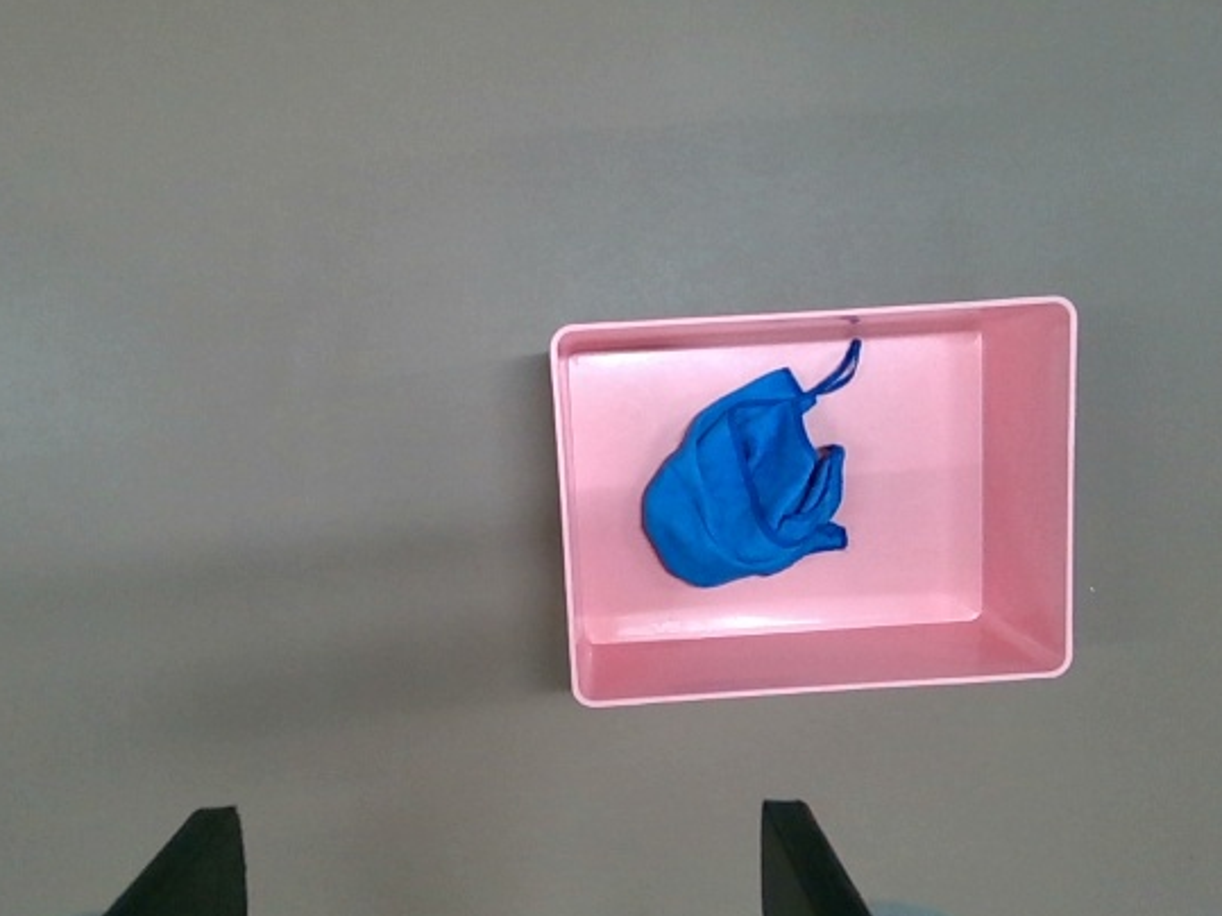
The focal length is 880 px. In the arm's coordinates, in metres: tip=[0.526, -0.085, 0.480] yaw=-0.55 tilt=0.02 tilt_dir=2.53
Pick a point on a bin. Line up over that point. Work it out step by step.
Bin: at (803, 683)
Going straight down, the gripper lands at: (553, 506)
Offset right in the image ≈ 0.163 m
Offset up in the image ≈ -0.110 m
Image right, in the arm's axes = (cos(yaw), sin(yaw)) = (cos(-0.55), sin(-0.55)) = (0.853, -0.523)
Image up, in the arm's axes = (-sin(yaw), cos(yaw)) = (0.523, 0.853)
Move = offset right × image right + offset up × image up = 0.163 × (0.853, -0.523) + (-0.110) × (0.523, 0.853) = (0.082, -0.179) m
New position = tip + move = (0.526, -0.085) + (0.082, -0.179) = (0.608, -0.264) m
Distance to move = √(0.082² + (-0.179)²) = 0.197 m
Already lined up (within 0.02 m)? 0.197 ≥ 0.02, so no
